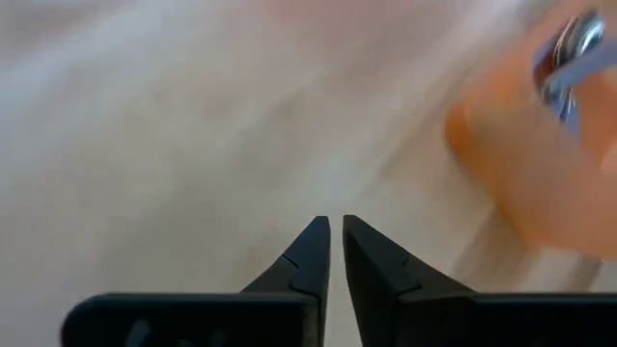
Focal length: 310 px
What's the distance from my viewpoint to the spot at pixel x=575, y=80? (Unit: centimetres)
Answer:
The depth is 22.5 centimetres.
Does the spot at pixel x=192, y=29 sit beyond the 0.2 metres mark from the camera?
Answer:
nope
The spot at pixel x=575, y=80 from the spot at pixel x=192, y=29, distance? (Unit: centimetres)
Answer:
Around 26.3 centimetres, point to point.
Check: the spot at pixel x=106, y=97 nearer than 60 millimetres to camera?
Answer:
nope
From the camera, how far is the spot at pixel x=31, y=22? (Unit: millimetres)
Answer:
I'd say 144 millimetres.
